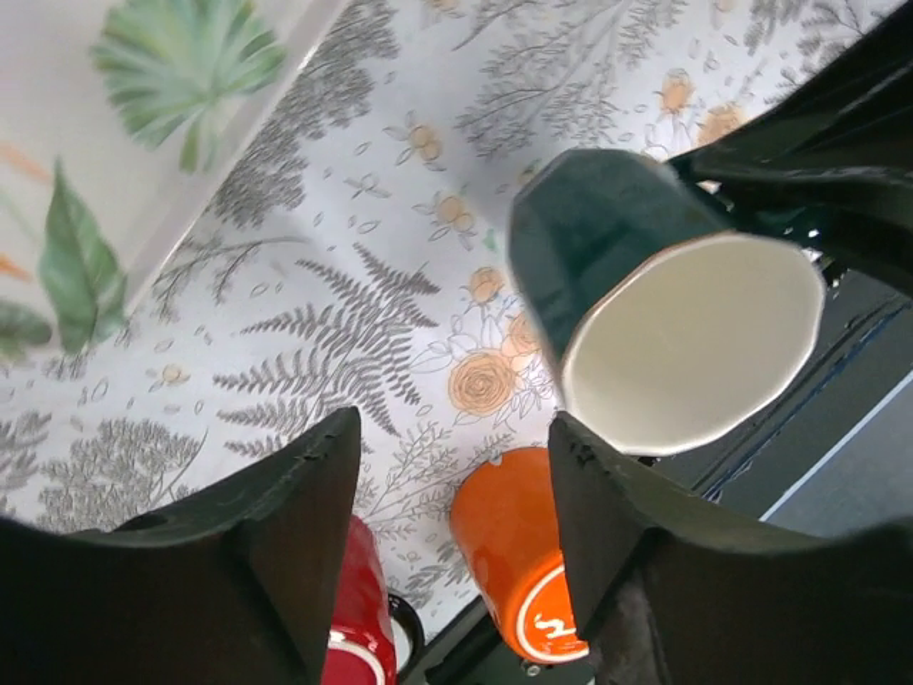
If each object's y is its pixel distance from the top edge of the image, which is farther from zero, the red mug at x=360, y=648 or the orange mug at x=502, y=514?

The red mug

Shove the orange mug at x=502, y=514 toward the red mug at x=360, y=648: does it go left or right in this picture?

Left

Which direction, right or left, must x grow across the image so that the red mug at x=360, y=648 gets a larger x than the orange mug at x=502, y=514?

Left

